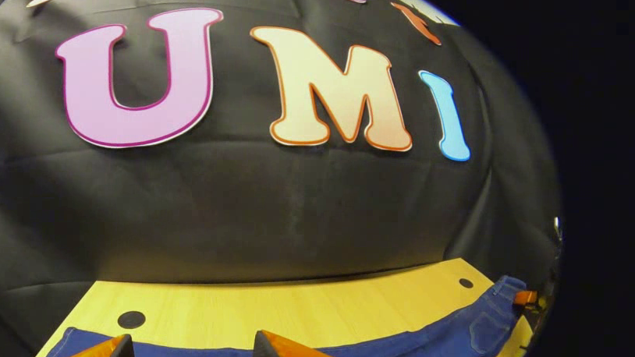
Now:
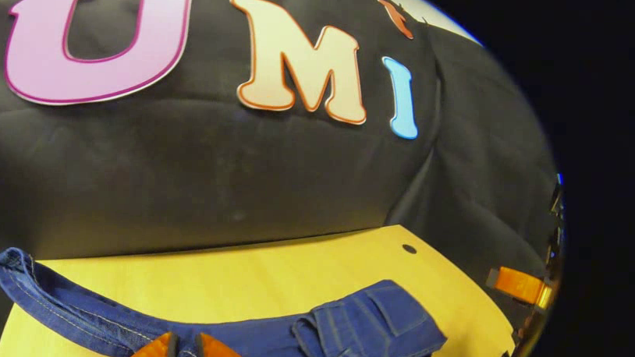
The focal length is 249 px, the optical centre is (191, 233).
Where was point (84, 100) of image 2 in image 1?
[135, 144]
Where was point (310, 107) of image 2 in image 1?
[348, 138]
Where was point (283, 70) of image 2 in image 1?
[314, 102]
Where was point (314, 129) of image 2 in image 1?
[356, 160]
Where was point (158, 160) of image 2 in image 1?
[204, 198]
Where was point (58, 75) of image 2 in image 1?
[112, 121]
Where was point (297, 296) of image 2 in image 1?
[337, 332]
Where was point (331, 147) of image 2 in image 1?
[376, 178]
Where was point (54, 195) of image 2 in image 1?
[114, 225]
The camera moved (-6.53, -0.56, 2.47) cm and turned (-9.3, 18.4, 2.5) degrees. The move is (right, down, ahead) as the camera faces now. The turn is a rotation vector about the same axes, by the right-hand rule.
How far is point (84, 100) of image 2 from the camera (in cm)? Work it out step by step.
Match in image 1: (135, 144)
Lens distortion: too large to triangulate
Depth by eye ≈ 28.9 cm
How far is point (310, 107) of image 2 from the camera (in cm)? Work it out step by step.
Match in image 1: (348, 138)
Lens distortion: too large to triangulate
Depth by eye ≈ 37.7 cm
